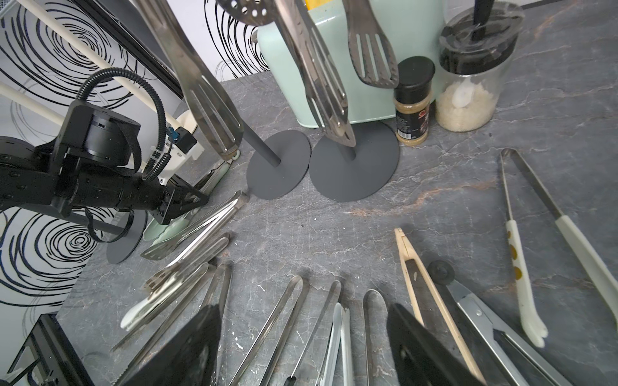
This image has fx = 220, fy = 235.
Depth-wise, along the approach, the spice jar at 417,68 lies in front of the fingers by 18.9 cm.
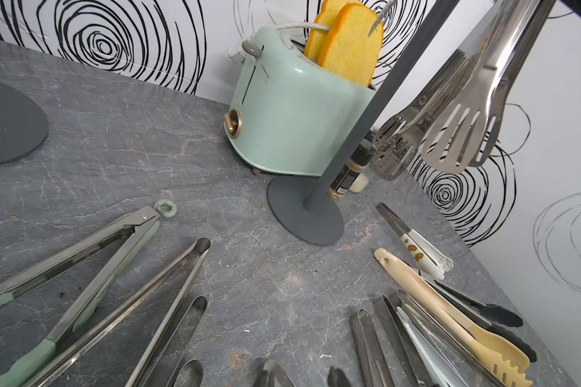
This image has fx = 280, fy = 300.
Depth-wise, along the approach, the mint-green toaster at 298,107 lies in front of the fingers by 33.0 cm.
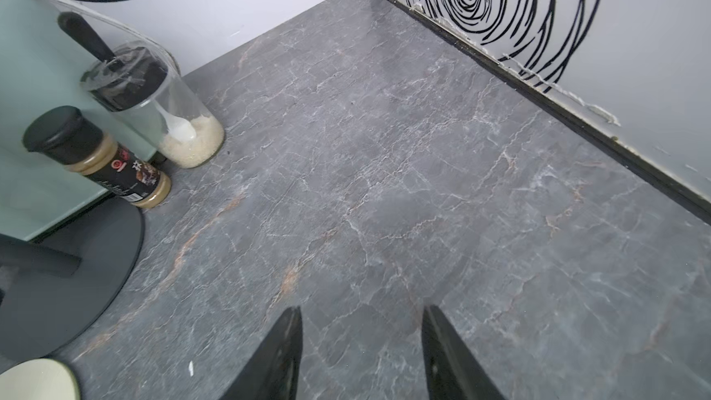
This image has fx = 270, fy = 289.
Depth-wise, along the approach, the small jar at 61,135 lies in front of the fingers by 13.1 cm.
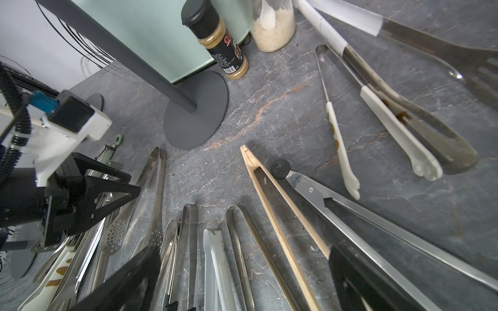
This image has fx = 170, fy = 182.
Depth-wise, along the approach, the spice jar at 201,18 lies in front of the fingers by 17.2 cm.
